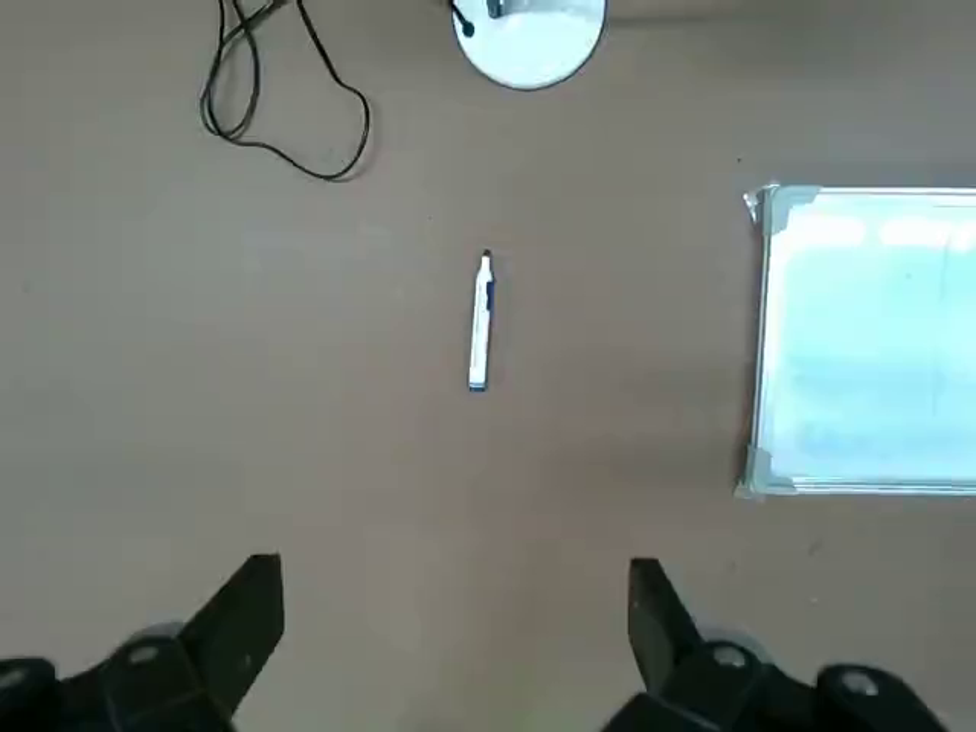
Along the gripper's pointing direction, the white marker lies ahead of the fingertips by 0.43m.
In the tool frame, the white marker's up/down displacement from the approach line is 0.09m up.
